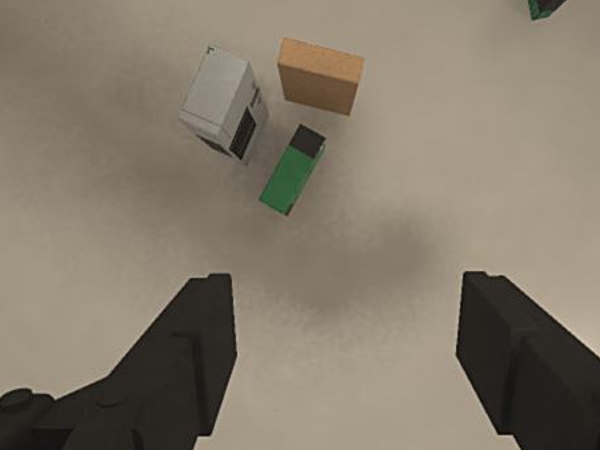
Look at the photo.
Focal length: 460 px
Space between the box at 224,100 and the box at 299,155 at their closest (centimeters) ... 2.2
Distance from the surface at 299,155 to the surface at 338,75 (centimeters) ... 5.2
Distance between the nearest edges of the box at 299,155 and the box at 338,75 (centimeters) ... 2.1
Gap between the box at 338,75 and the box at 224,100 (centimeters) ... 1.4
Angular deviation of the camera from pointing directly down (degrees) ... 2
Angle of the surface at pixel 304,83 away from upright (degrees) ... 0
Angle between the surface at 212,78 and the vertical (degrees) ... 90
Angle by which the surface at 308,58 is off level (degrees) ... 0
